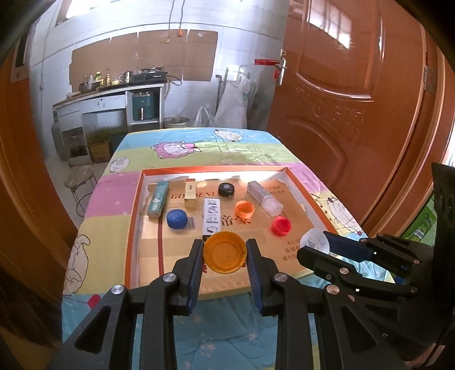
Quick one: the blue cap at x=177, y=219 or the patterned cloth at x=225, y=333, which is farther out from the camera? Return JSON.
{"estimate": "blue cap"}
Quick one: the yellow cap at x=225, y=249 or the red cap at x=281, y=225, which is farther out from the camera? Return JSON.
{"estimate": "red cap"}
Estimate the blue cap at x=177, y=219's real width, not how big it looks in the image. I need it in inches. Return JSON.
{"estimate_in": 1.2}
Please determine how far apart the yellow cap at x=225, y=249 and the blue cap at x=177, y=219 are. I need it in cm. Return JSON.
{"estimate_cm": 13.5}
